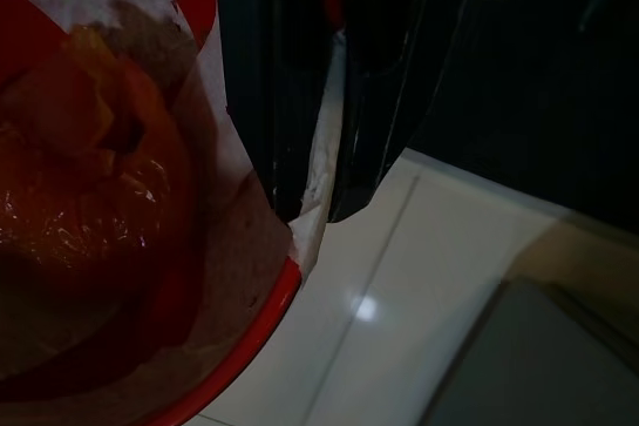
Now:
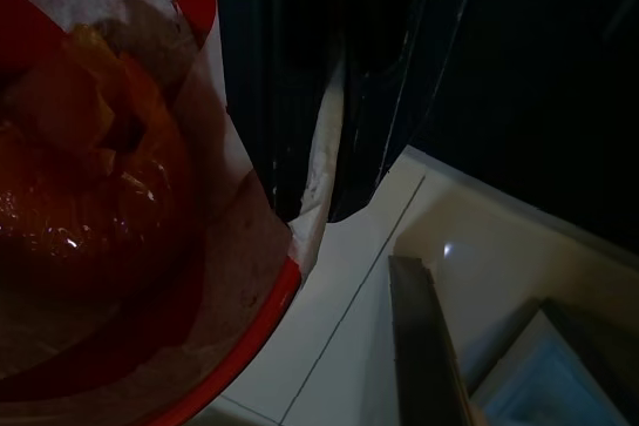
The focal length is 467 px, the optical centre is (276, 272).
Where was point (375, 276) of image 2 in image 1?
[380, 280]
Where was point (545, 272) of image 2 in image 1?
[547, 259]
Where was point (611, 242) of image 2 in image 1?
[607, 221]
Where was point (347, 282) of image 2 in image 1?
[350, 290]
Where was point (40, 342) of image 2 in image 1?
moved
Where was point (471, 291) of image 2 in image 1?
[477, 286]
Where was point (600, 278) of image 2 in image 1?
[601, 259]
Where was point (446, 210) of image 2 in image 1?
[444, 206]
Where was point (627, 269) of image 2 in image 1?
[625, 246]
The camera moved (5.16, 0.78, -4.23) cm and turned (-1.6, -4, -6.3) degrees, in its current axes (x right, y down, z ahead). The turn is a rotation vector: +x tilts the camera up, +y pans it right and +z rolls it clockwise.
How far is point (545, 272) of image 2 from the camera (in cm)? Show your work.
Match in image 1: (547, 259)
Lens distortion: small
With the camera's turn undone = (547, 259) rotated by (1.6, 4, 6.3) degrees = (593, 278)
Shift in x = 593 - 545 = 48 px
Pixels from centre = 593 - 276 = 317 px
Depth = (focal length · move right - pixels from centre · move ahead) / shift = (467 · 5.16 - 317 · (-4.23)) / 48 = (2409.72 - (-1340.91)) / 48 = 3750.63 / 48 = 78.1 cm
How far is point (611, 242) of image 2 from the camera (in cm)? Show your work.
Match in image 1: (607, 221)
Lens distortion: small
With the camera's turn undone = (607, 221) rotated by (1.6, 4, 6.3) degrees = (664, 245)
Shift in x = 664 - 611 = 53 px
Pixels from centre = 664 - 276 = 388 px
Depth = (focal length · move right - pixels from centre · move ahead) / shift = (467 · 5.16 - 388 · (-4.23)) / 53 = (2409.72 - (-1641.24)) / 53 = 4050.96 / 53 = 76.4 cm
